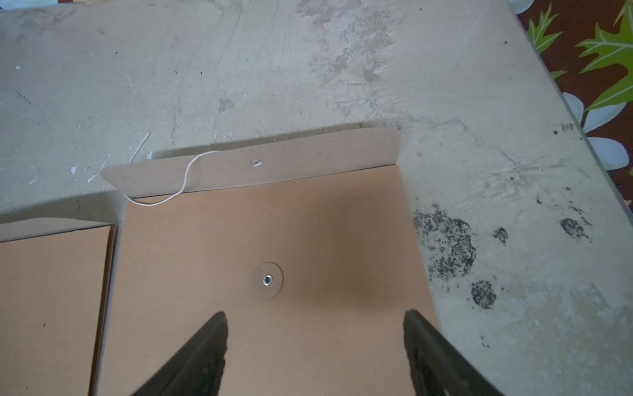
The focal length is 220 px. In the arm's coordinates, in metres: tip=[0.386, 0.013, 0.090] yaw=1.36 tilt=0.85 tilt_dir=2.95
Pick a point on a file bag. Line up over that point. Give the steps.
File bag: at (239, 240)
Spot straight below the gripper: (319, 311)
Offset right in the picture ≈ -0.067 m
Offset up in the picture ≈ 0.049 m
Picture right, in the arm's axes = (cos(yaw), sin(yaw)) = (cos(1.36), sin(1.36)) = (0.209, 0.978)
Picture up, in the arm's axes = (-sin(yaw), cos(yaw)) = (-0.978, 0.209)
Move = offset right * picture right + offset up * picture up = -0.067 * (0.209, 0.978) + 0.049 * (-0.978, 0.209) = (-0.062, -0.055) m
New position = tip + move = (0.386, 0.013) + (-0.062, -0.055) = (0.324, -0.042) m
Distance to move = sqrt((-0.062)^2 + (-0.055)^2) = 0.083 m
Lined up to begin with (within 0.02 m)? 0.083 >= 0.02, so no
